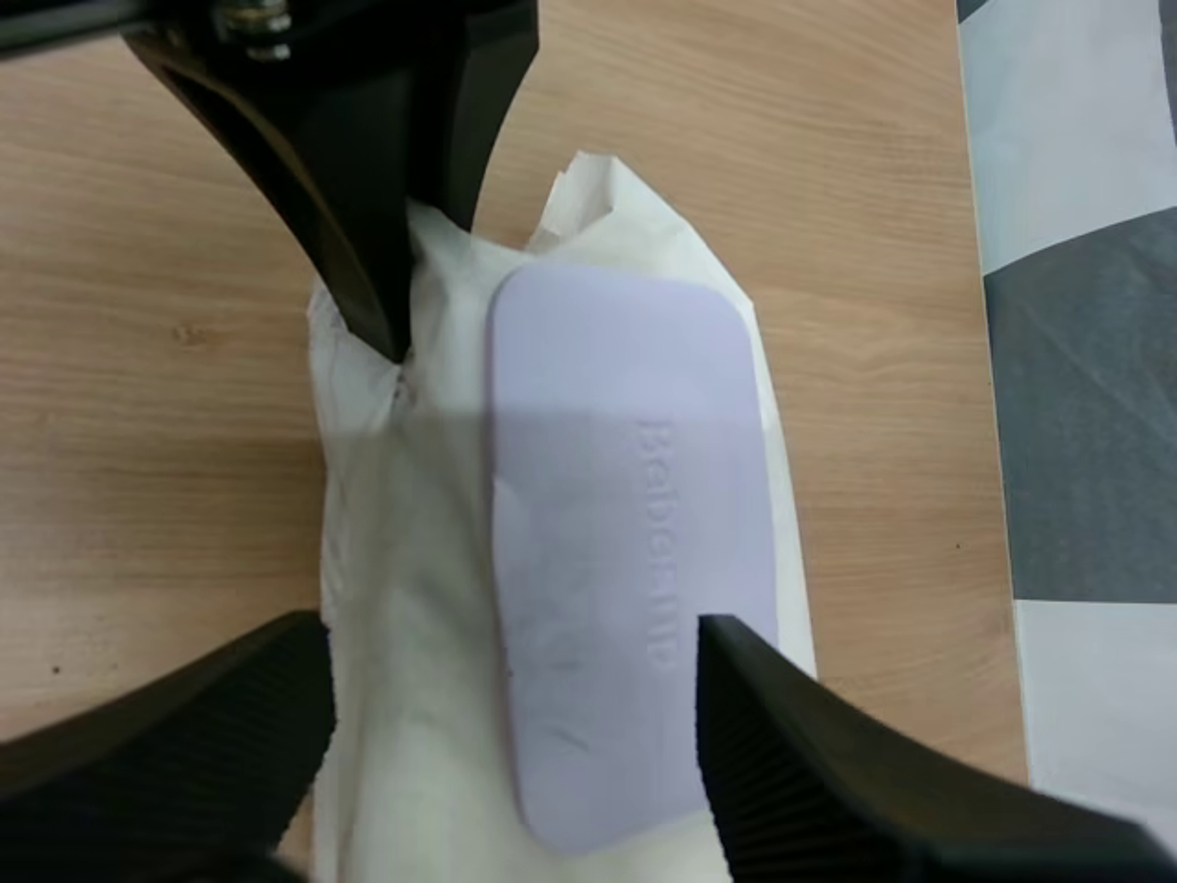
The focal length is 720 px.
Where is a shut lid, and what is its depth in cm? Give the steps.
Position in the image: (626, 554)
Opposite edges: (618, 270), (648, 829)
Apparent size = √((648 − 618)² + (829 − 270)²) = 560 px
Actual size ≈ 11.5 cm
Distance from the camera = focal length × actual size / apparent size = 720 × 11.5 / 560 = 14.8 cm
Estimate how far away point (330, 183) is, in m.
0.111
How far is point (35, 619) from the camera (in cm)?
15.6
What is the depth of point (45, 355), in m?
0.163
